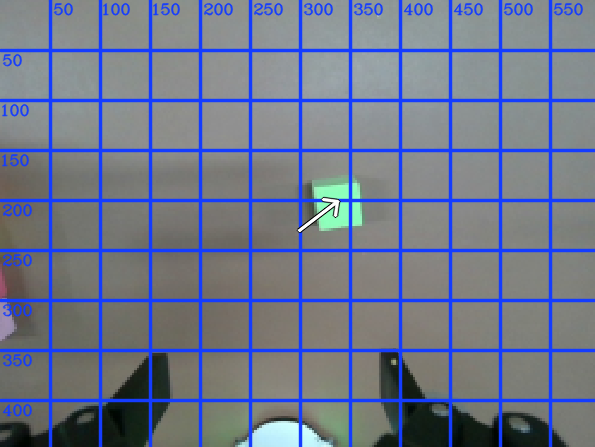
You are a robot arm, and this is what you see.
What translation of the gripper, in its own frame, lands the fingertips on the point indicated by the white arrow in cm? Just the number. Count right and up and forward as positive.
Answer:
(6, 5, 32)
